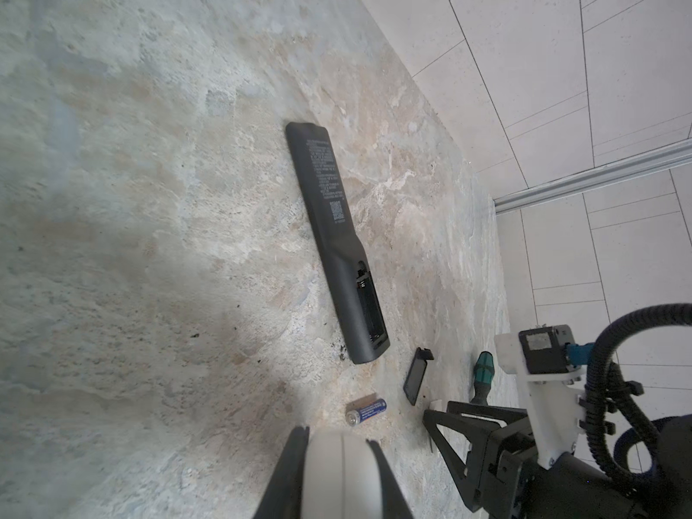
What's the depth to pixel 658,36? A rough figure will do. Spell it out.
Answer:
Forty-six centimetres
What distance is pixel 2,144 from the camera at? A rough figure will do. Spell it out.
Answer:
Ten centimetres
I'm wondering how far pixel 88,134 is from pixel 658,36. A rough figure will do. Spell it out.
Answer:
Sixty-eight centimetres
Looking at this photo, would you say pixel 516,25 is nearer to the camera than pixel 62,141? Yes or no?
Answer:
No
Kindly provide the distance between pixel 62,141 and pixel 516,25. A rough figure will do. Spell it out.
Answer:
Fifty-four centimetres
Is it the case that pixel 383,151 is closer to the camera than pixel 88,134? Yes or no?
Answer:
No
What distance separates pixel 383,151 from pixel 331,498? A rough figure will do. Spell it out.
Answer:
Thirty-two centimetres
